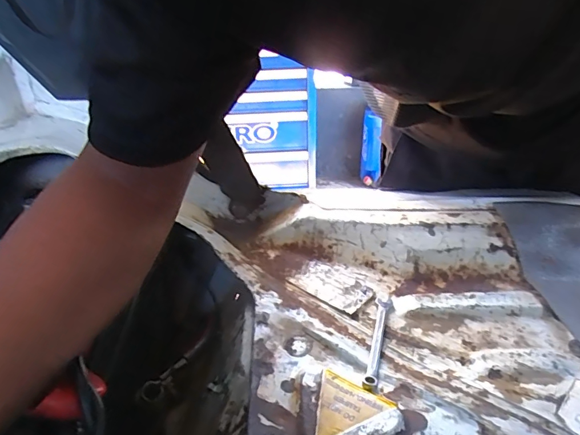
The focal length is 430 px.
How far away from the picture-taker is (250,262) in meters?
0.52

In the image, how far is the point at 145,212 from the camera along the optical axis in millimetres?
323

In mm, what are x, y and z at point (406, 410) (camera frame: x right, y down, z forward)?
(91, 150, 337)

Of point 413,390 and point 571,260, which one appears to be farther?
point 571,260

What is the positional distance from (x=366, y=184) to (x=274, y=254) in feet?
5.93

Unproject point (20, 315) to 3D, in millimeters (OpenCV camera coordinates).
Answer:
(-149, 54, 239)

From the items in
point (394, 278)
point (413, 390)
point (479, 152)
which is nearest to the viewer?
point (413, 390)

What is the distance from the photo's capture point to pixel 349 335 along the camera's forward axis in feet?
1.37

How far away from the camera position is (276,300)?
1.511 ft

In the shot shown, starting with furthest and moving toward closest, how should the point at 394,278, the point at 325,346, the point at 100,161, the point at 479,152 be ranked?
the point at 479,152 > the point at 394,278 > the point at 325,346 > the point at 100,161

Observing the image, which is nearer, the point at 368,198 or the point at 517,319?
the point at 517,319

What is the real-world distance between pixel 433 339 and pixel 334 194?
6.412 ft

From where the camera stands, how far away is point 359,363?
387 millimetres

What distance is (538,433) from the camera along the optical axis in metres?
0.31

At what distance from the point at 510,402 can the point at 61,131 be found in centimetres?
51.6

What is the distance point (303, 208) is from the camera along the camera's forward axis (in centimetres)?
56.3

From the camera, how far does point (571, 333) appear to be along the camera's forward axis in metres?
0.41

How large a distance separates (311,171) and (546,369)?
147.0 centimetres

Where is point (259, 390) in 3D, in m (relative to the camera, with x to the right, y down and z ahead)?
(-0.026, 0.147, 0.368)

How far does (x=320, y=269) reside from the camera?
512 mm

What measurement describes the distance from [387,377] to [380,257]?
0.552ft

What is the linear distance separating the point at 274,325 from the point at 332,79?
79.51 inches

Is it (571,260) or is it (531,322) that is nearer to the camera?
(531,322)
